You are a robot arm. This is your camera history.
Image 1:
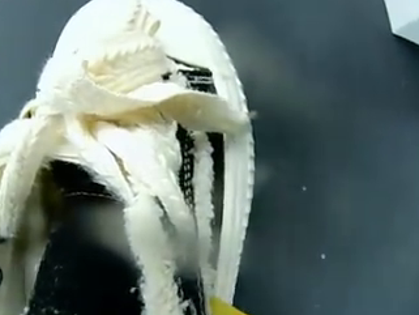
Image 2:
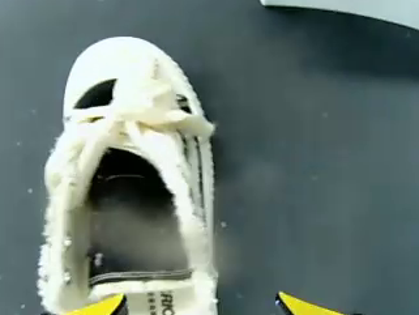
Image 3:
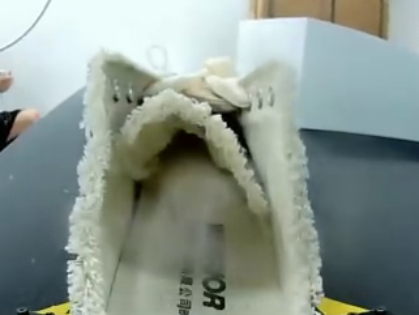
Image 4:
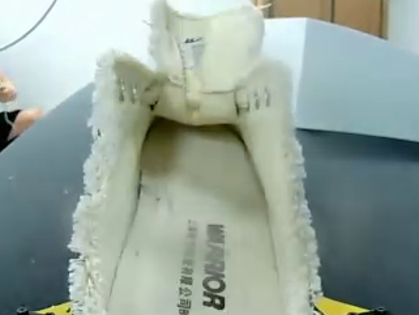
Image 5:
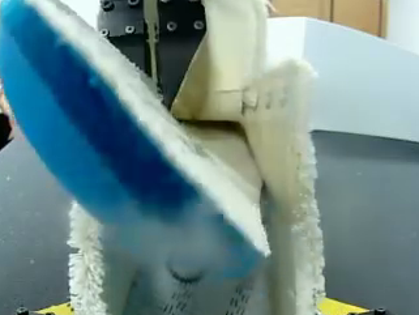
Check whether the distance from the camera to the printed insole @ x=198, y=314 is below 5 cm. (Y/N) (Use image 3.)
N

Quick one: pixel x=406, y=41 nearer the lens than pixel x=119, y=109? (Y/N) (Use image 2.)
N

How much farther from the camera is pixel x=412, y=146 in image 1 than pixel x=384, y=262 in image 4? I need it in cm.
5.2

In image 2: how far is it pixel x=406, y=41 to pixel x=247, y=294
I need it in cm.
34.3

